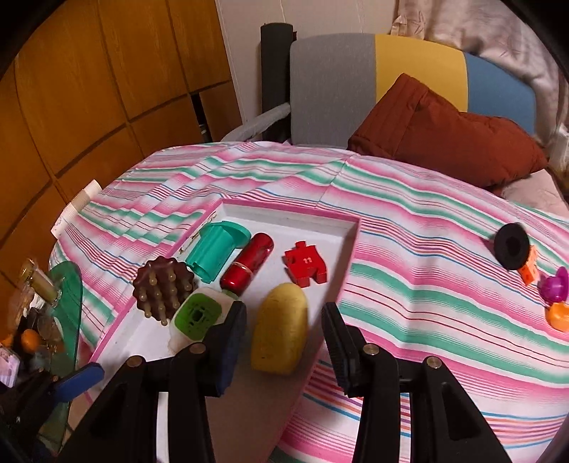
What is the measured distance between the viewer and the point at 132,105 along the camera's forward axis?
0.600 metres

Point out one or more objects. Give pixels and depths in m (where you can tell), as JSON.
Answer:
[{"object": "black ring", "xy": [512, 246]}, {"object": "orange block", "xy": [530, 271]}, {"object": "brown spiky ball", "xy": [162, 285], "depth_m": 0.165}, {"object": "red cylinder", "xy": [249, 264], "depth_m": 0.204}, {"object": "teal cup", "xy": [213, 253], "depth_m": 0.213}]

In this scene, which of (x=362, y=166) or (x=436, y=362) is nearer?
(x=436, y=362)

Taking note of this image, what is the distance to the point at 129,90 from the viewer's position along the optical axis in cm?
55.0

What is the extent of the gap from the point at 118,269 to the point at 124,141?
2.373 ft

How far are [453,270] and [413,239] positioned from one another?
0.062 meters

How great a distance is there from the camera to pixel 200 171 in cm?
40.5

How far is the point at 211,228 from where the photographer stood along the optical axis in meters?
0.228

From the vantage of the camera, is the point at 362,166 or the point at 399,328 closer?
the point at 399,328

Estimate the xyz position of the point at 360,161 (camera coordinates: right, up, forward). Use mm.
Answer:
(132, 150, 338)

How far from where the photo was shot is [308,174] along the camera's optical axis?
31.8cm

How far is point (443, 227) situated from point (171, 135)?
110.3 cm

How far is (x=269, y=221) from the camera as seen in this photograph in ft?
0.874

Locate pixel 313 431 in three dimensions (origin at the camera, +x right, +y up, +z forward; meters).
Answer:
(0.021, -0.128, 0.113)

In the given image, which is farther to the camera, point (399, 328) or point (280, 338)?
point (399, 328)

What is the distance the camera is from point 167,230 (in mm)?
301

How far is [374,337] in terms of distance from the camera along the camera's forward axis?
160 millimetres

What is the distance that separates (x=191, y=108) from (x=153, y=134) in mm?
275
